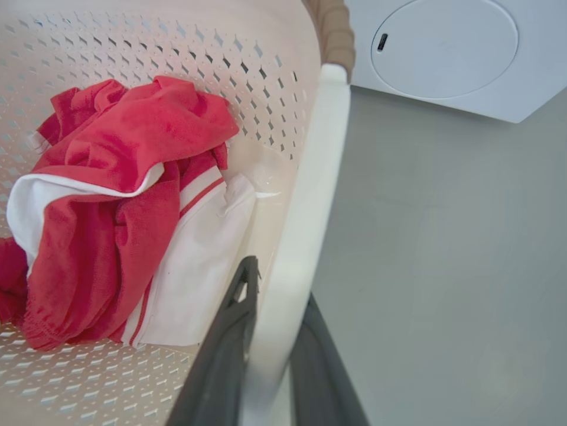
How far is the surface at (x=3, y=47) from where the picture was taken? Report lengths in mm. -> 172 mm from the camera.
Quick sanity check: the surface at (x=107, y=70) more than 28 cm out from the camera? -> No.
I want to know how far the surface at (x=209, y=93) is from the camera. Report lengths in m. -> About 0.189 m from the camera.
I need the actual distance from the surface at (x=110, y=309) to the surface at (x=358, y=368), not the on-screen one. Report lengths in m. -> Approximately 0.215 m.
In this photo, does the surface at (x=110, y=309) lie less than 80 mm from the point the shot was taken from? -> No.
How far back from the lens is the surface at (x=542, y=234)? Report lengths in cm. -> It's about 27.3 cm away.
